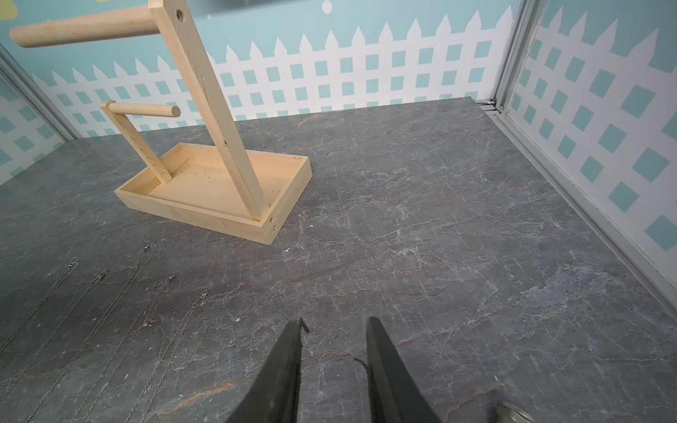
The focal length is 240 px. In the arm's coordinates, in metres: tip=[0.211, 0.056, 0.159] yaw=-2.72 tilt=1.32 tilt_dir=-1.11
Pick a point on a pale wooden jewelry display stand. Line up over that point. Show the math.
Pale wooden jewelry display stand: pixel (226, 188)
Where the gripper would land: (358, 419)
Offset right in the picture ~ -0.217 m
Offset up in the picture ~ 0.303 m
Picture right, in the arm's axes = (cos(yaw), sin(yaw)) = (cos(-2.72), sin(-2.72)) = (-0.912, -0.409)
Picture up, in the arm's axes = (-sin(yaw), cos(yaw)) = (0.409, -0.912)
Move = offset right * picture right + offset up * picture up = -0.217 * (-0.912, -0.409) + 0.303 * (0.409, -0.912) = (0.322, -0.188) m
Goal = tip + move = (0.211, 0.056) + (0.322, -0.188) = (0.533, -0.132) m
Distance to move = sqrt(0.322**2 + (-0.188)**2) = 0.373 m
Lined up before the move (within 0.02 m)? 0.373 >= 0.02, so no
